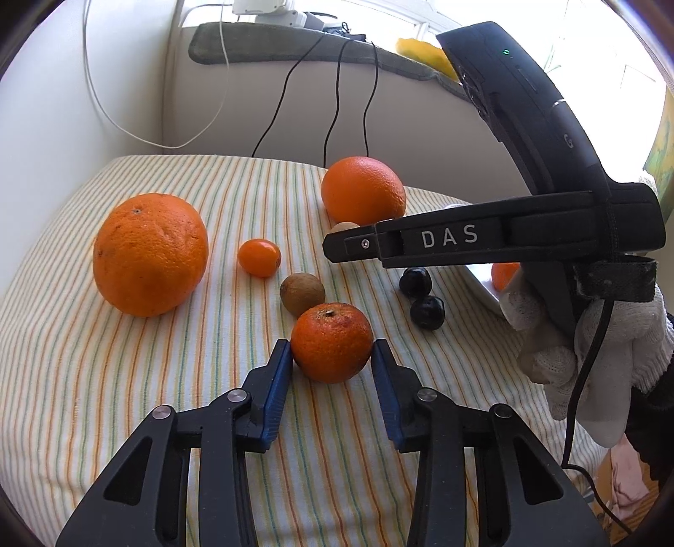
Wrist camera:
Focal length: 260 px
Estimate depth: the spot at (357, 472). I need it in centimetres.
Roughly 9.4 cm from the viewpoint.

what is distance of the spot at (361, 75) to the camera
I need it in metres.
The spot at (361, 75) sits about 0.320 m away.

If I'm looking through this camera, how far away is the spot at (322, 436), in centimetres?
Roughly 10.3 cm from the viewpoint.

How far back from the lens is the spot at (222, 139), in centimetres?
Approximately 36.7 cm.

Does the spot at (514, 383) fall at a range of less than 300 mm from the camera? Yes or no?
Yes

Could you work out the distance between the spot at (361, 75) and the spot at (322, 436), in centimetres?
My estimate is 45.9 cm.

